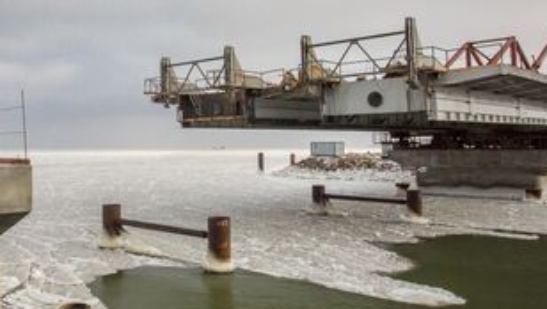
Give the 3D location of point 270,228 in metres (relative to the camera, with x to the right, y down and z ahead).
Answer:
(-0.20, 3.06, 21.88)

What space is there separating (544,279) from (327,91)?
33.9 feet

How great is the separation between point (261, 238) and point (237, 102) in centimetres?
656

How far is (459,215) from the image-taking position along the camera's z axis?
27.6 meters

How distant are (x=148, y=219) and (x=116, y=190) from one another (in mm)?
16925

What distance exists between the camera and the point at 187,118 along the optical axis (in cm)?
2435

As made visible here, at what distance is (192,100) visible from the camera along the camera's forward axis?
77.8 ft

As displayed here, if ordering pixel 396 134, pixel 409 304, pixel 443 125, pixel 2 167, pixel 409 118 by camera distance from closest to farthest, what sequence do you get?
pixel 2 167
pixel 409 304
pixel 409 118
pixel 443 125
pixel 396 134

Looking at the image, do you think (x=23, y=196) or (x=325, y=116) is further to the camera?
(x=325, y=116)

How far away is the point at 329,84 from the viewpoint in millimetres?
21475

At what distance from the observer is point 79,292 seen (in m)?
11.7

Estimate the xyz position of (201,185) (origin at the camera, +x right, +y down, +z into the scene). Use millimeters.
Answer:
(-6281, 2683, 44717)

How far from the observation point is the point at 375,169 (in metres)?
63.9

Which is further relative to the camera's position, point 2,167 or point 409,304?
point 409,304

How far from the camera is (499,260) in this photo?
57.1 ft

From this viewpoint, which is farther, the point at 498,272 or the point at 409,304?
the point at 498,272

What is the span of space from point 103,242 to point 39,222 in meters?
6.89

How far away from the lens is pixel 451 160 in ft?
127

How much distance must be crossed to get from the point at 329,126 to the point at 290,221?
6.94 metres

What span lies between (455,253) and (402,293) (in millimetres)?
6164

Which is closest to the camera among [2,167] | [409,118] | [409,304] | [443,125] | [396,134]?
[2,167]

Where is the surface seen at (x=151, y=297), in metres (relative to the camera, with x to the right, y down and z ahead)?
(-2.84, 3.34, 11.81)

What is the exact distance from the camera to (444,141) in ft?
133
